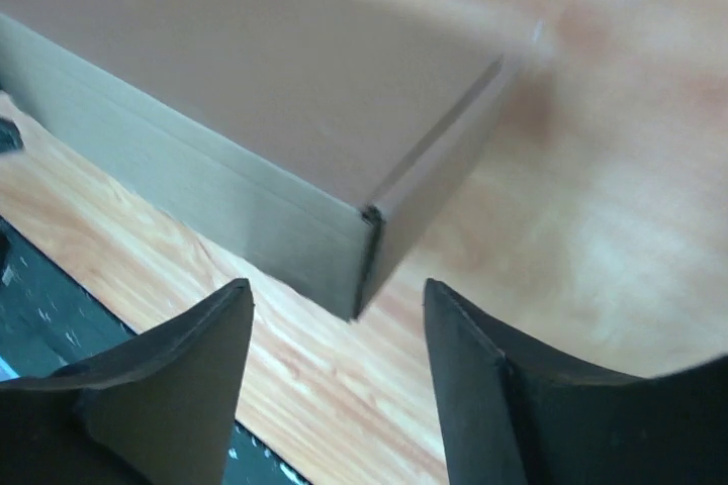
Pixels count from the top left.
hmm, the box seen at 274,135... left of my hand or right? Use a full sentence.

The side of the gripper that the box seen at 274,135 is on is the left.

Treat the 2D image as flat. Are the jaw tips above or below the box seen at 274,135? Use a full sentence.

The jaw tips appear below the box seen at 274,135 in the 2D image.

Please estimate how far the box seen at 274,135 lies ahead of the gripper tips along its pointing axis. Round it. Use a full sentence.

In the gripper's forward direction, the gap from the tips to the box seen at 274,135 measures 1 centimetre.

